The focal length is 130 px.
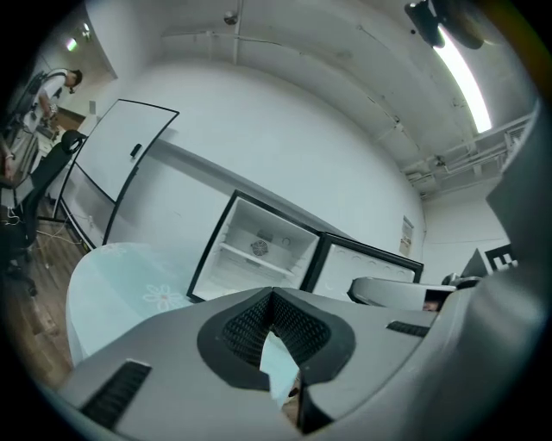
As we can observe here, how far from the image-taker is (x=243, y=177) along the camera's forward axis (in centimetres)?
97.8

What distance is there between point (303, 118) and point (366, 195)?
3.691 feet

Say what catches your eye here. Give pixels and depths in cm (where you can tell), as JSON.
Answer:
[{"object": "whiteboard", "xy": [121, 164]}, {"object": "open fridge", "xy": [259, 249], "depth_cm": 64.6}]

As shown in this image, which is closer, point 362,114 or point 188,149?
point 188,149

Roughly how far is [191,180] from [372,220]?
187.3cm

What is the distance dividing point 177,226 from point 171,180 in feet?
1.377

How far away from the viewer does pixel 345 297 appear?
1.207ft

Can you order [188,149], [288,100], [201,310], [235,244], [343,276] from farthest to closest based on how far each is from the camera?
1. [288,100]
2. [188,149]
3. [235,244]
4. [343,276]
5. [201,310]

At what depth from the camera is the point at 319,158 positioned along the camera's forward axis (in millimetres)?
1188

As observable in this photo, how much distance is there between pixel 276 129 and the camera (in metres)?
1.106

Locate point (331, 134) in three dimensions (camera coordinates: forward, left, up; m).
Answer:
(1.283, -0.631, 1.007)

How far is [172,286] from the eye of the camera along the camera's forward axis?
1.300 ft

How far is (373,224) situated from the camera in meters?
1.278

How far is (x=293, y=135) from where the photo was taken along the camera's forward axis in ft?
3.761

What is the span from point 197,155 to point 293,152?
835 millimetres

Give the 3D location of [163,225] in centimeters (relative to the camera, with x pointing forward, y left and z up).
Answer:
(86.9, 93.4, -3.3)

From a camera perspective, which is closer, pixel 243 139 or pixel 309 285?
pixel 309 285

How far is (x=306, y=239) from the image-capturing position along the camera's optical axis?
54.9 centimetres
